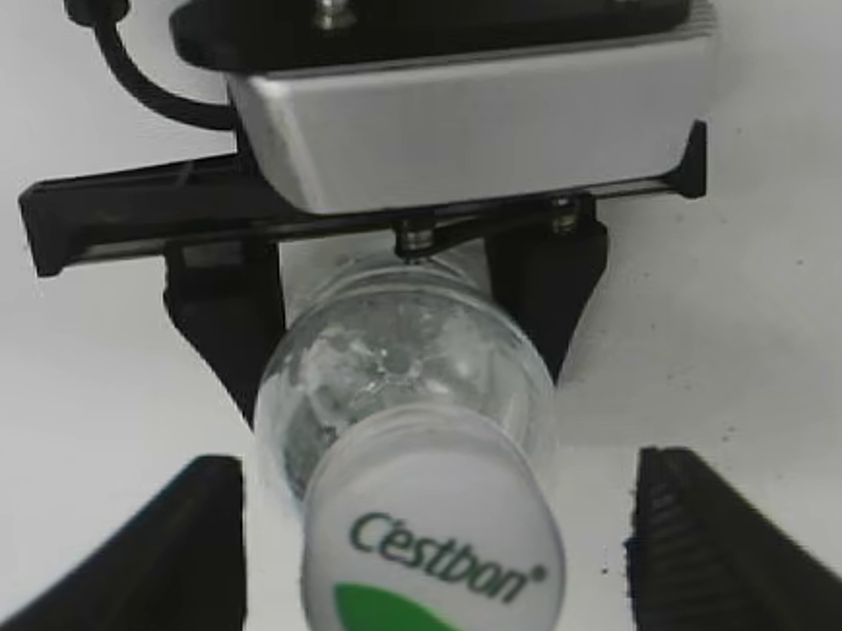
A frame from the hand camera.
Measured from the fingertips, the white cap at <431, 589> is 1.4 centimetres away.
